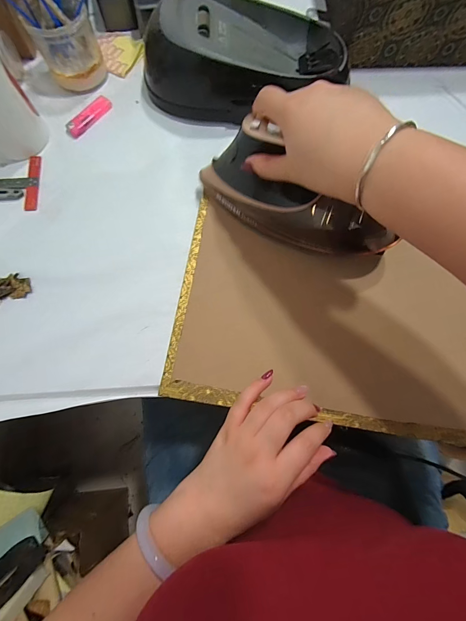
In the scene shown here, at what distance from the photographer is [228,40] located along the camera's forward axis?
397 millimetres

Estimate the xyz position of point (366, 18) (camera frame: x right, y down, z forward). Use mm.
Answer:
(189, -412, 415)

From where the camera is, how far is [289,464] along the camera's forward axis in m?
0.27

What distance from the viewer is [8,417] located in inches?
13.92

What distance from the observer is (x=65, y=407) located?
1.196ft

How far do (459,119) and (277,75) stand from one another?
0.987ft

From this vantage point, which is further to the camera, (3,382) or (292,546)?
(3,382)

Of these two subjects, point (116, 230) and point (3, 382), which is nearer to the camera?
point (3, 382)

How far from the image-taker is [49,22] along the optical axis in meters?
0.40

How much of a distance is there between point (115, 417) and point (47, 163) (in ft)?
2.92

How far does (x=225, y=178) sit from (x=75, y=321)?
0.26 metres

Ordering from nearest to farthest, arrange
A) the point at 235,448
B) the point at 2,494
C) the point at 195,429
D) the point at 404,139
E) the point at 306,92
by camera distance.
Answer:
the point at 404,139, the point at 306,92, the point at 235,448, the point at 195,429, the point at 2,494

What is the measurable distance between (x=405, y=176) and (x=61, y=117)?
0.48 metres

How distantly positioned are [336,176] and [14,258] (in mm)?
395

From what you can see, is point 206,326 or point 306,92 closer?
point 306,92

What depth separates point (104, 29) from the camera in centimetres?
48.5

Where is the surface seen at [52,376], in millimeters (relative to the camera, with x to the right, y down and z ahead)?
(-219, 80, 377)

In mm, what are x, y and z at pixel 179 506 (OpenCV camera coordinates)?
(-50, 186, 298)

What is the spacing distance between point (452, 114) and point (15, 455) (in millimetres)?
1223

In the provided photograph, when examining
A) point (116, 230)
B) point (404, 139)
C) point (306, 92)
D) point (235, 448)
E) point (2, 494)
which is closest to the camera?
point (404, 139)

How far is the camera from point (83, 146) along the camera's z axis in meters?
0.43

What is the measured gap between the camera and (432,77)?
18.82 inches

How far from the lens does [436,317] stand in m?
0.38
